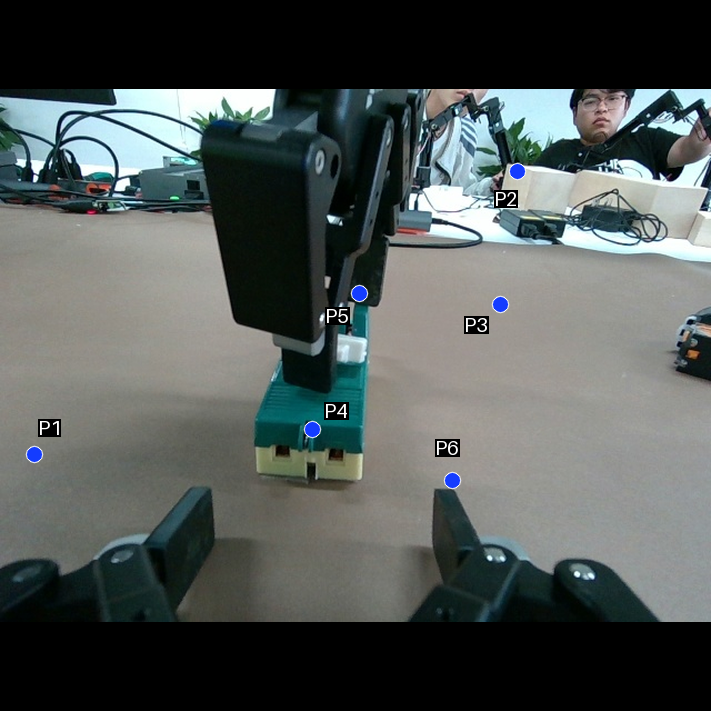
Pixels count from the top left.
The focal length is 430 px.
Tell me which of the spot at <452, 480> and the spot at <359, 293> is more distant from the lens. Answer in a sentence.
The spot at <359, 293>, it's more distant.
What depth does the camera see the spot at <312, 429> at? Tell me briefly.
About 16.6 cm.
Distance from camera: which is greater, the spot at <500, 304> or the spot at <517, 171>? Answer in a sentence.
The farther one is the spot at <517, 171>.
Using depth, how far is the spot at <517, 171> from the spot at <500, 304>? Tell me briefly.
approx 79.7 cm
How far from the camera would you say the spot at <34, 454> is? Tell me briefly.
18.1 cm, roughly.
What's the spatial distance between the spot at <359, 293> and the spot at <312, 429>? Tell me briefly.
Looks like 8.0 cm.
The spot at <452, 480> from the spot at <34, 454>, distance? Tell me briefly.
Close to 17.8 cm.
